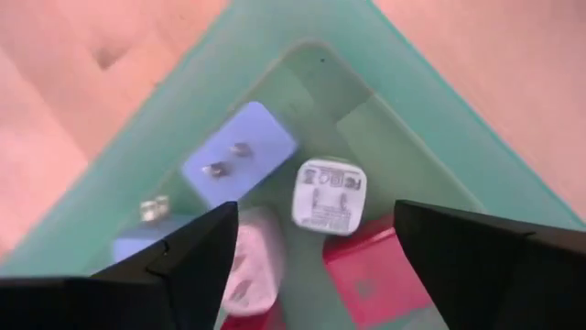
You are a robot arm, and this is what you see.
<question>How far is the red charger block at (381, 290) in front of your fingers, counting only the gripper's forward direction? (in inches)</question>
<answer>0.9 inches</answer>
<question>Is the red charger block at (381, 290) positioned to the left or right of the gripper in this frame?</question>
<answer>right</answer>
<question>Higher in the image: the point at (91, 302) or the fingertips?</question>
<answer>the fingertips</answer>
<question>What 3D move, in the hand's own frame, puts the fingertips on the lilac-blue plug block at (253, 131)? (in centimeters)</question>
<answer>2.6 centimeters left, 2.6 centimeters up, 2.2 centimeters forward</answer>
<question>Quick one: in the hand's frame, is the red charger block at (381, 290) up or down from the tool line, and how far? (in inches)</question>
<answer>2.2 inches down</answer>
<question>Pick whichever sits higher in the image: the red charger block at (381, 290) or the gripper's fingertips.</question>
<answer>the gripper's fingertips</answer>
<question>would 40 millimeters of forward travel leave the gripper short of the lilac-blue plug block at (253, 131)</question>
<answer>no</answer>
